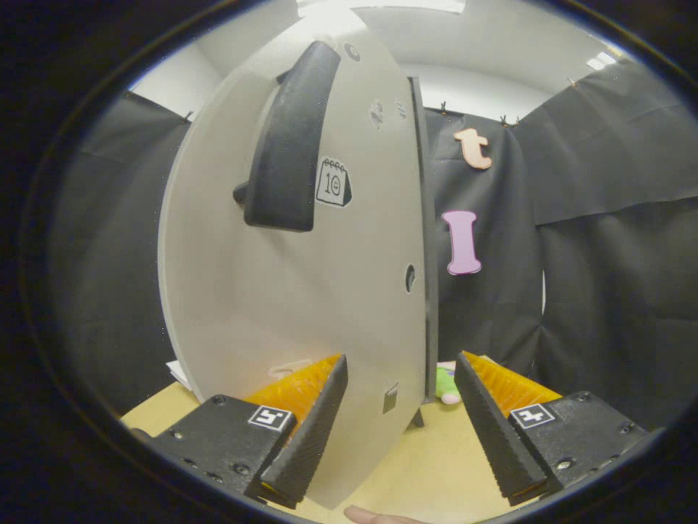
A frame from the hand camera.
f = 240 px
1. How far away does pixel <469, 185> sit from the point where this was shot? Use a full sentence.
In this image, the depth of pixel <469, 185> is roughly 94.6 centimetres.
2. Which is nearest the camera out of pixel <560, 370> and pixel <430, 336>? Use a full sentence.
Depth-wise, of pixel <560, 370> and pixel <430, 336>, the nearer is pixel <430, 336>.
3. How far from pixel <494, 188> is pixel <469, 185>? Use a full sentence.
The vector from pixel <469, 185> to pixel <494, 188> has a length of 13.1 centimetres.
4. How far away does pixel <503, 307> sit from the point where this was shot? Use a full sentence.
The estimated depth of pixel <503, 307> from the camera is 90.9 centimetres.
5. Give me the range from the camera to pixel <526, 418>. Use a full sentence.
In this image, the depth of pixel <526, 418> is roughly 4.9 centimetres.
